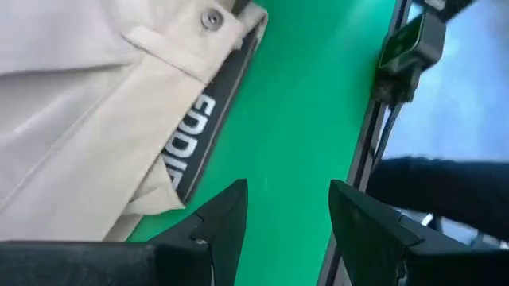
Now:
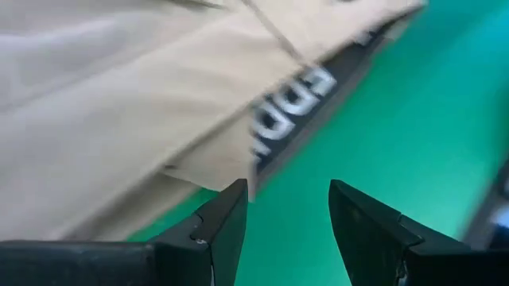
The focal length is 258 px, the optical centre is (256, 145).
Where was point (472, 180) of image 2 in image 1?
[342, 149]
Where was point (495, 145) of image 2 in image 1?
[354, 115]
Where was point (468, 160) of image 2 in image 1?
[335, 135]
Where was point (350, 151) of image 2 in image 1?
[233, 163]
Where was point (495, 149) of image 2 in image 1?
[355, 118]
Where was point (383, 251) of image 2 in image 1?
on the gripper
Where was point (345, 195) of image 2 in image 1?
on the gripper
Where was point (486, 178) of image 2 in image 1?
[352, 144]
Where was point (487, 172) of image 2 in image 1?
[352, 139]
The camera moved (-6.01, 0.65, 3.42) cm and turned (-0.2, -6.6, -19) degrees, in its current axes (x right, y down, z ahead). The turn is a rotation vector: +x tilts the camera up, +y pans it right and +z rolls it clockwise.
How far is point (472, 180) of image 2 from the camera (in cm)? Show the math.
Match in image 1: (342, 149)
Lens distortion: small
Corrected for the turn = (342, 149) rotated by (0.2, 6.6, 19) degrees = (370, 182)
Disparity in x = 370 - 472 = -102 px
Pixels from centre = 370 - 256 = 114 px
Depth = (focal length × move right - pixels from centre × move ahead) / disparity = (258 × (-6.01) - 114 × 3.42) / (-102) = (-1550.58 - 389.88) / (-102) = -1940.46 / (-102) = 19.0 cm
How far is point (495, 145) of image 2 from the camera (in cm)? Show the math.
Match in image 1: (354, 115)
Lens distortion: small
Corrected for the turn = (354, 115) rotated by (0.2, 6.6, 19) degrees = (394, 153)
Disparity in x = 394 - 495 = -101 px
Pixels from centre = 394 - 256 = 138 px
Depth = (focal length × move right - pixels from centre × move ahead) / disparity = (258 × (-6.01) - 138 × 3.42) / (-101) = (-1550.58 - 471.96) / (-101) = -2022.54 / (-101) = 20.0 cm
